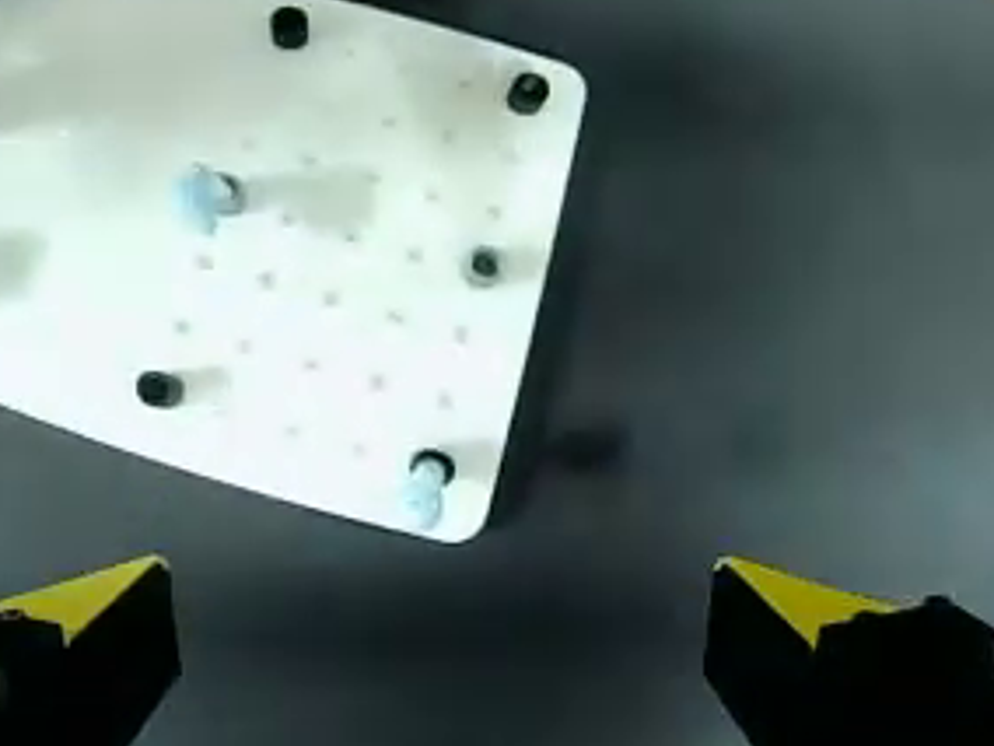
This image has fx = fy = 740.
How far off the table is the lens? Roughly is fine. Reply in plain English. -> It's 0.22 m up.
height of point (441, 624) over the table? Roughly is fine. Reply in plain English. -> It's 0.00 m up.
